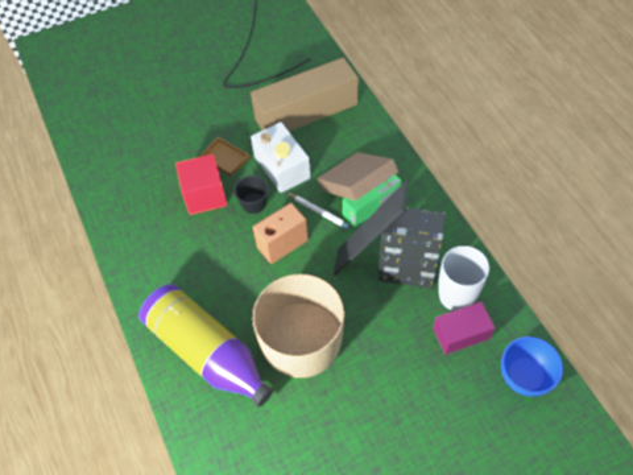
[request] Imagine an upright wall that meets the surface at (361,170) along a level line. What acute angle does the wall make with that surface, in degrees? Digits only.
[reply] 54
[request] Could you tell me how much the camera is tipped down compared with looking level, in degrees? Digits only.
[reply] 58
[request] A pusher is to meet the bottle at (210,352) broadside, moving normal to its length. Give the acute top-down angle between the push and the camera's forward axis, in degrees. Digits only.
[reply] 42
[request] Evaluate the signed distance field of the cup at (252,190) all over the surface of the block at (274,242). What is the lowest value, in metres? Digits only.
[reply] 0.046
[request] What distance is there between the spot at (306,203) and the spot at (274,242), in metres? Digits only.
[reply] 0.119
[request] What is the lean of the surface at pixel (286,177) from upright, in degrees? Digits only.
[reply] 0
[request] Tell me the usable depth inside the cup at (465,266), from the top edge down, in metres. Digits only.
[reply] 0.088
